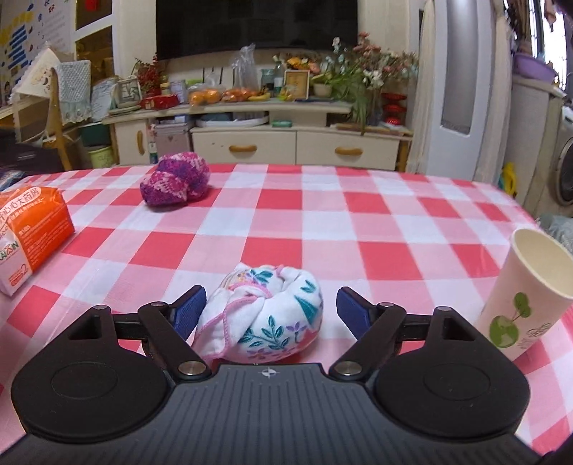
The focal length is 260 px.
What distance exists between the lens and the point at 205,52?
4.097 ft

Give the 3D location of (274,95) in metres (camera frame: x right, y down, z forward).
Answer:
(0.007, -0.671, 1.269)

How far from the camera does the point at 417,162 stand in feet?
3.870

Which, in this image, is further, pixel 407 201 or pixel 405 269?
pixel 407 201

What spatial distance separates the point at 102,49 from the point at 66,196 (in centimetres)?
175.1

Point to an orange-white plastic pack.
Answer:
[30,233]

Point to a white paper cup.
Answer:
(523, 297)

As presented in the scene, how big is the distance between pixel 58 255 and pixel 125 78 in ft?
4.995

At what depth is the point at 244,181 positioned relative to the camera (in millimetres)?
361

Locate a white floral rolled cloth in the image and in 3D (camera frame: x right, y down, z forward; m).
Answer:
(265, 317), at (-0.003, 0.036, 0.099)

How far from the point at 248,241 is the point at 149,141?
1.347 metres

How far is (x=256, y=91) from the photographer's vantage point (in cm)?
120.1

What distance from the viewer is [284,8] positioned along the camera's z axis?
3.503 feet

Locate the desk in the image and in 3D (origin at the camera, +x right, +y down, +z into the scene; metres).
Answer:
[358, 222], at (0.090, -0.002, 0.271)

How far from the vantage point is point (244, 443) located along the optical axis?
0.037 metres

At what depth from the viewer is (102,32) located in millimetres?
1165

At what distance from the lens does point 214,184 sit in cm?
35.8

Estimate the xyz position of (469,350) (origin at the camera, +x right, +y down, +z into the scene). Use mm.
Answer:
(52, 34, 50)

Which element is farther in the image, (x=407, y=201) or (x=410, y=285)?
(x=407, y=201)

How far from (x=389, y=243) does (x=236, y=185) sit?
208mm

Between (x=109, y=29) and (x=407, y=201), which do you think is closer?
(x=407, y=201)
